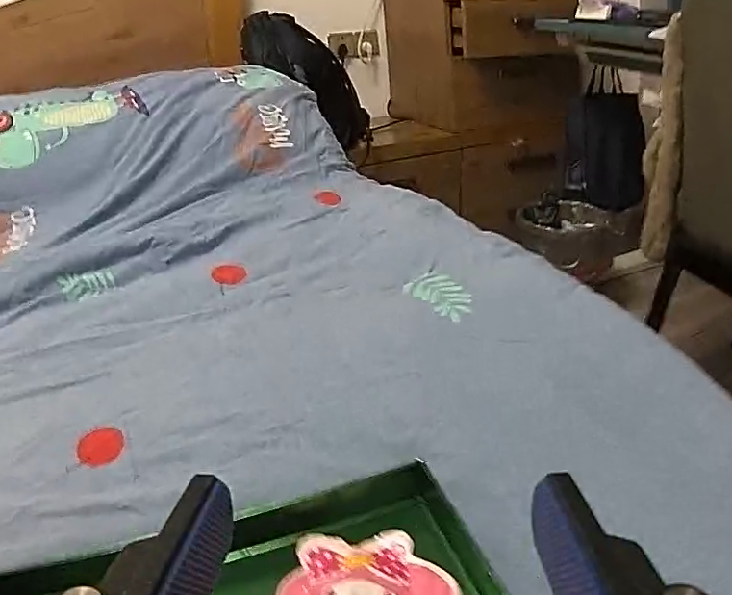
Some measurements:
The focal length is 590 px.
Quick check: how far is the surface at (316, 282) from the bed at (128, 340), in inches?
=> about 8.3 inches
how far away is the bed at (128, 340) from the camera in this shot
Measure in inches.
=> about 22.6 inches
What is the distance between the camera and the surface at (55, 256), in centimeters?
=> about 74.5 centimeters
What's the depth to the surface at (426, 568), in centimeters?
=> about 30.8 centimeters
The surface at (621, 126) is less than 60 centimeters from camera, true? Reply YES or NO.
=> NO
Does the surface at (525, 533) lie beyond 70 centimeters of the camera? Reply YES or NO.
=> NO
